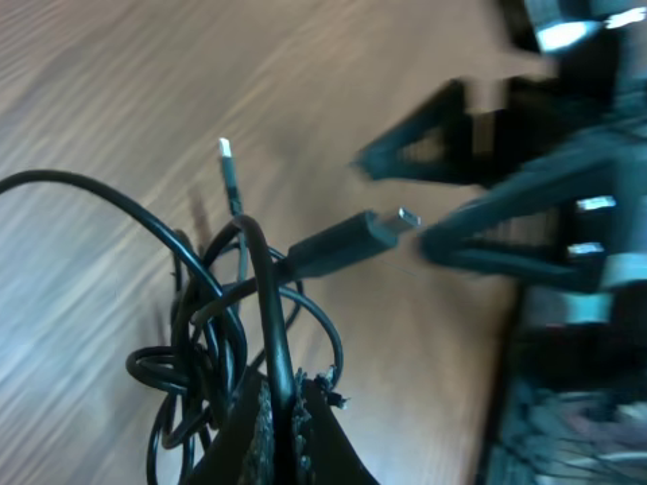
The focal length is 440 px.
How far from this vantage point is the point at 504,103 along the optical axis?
260 millimetres

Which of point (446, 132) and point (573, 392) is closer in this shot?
point (446, 132)

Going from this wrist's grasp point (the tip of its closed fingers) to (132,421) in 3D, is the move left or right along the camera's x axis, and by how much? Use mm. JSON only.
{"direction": "left", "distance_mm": 113}

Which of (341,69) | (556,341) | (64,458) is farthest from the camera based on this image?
(341,69)

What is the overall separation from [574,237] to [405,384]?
24.7 centimetres

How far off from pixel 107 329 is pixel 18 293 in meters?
0.058

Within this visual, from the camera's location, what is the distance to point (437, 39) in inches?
23.77

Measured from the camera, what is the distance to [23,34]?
309mm

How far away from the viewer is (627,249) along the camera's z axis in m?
0.179

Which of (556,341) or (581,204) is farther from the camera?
(556,341)

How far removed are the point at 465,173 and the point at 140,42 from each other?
0.286 m

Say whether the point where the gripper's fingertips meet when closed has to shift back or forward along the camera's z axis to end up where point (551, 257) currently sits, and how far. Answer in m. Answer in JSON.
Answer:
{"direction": "forward", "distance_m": 0.095}

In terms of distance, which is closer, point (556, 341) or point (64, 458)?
point (64, 458)

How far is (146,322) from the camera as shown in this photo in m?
0.293

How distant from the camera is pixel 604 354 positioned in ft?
1.190

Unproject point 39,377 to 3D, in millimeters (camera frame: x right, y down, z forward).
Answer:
(-171, 82, 250)

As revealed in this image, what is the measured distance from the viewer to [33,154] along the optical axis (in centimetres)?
28.7

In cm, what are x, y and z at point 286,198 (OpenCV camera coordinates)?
(-3.4, -3.9, 38.9)

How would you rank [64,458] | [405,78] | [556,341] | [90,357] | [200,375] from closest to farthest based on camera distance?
1. [200,375]
2. [64,458]
3. [90,357]
4. [556,341]
5. [405,78]

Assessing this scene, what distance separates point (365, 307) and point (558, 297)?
0.790ft

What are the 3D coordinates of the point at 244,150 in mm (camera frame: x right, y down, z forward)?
(-70, -81, 381)

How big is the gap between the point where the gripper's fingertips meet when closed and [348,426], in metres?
0.282

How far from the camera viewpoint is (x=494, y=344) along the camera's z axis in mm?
469

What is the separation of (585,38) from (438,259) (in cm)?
11.2

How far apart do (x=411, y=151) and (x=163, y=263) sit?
189mm

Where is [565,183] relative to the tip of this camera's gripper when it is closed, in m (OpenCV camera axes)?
(0.098, -0.056, 0.075)

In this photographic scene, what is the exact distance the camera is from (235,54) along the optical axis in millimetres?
410
